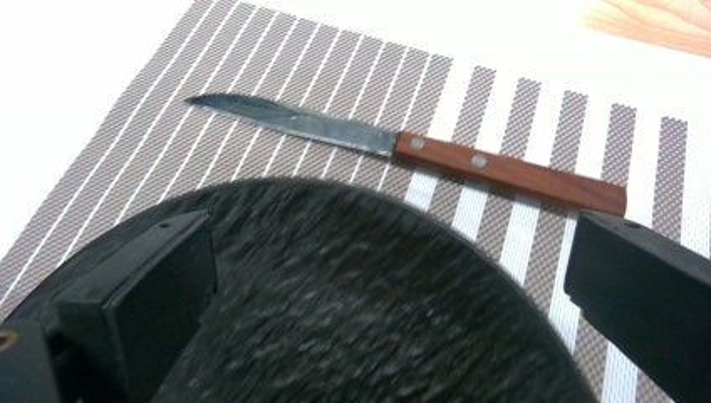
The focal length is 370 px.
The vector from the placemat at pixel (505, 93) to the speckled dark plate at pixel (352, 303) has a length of 127 mm.
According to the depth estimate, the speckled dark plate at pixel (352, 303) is 130 mm from the camera.
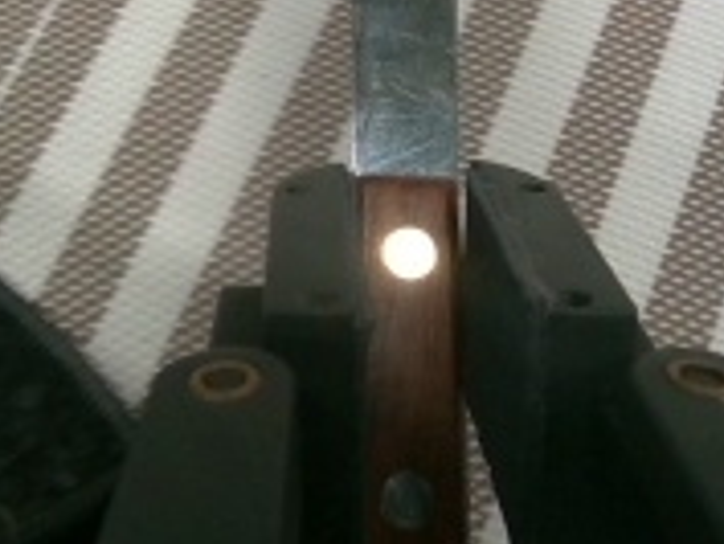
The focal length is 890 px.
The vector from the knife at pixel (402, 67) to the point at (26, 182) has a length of 82 mm.
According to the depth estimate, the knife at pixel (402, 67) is 93 mm from the camera.
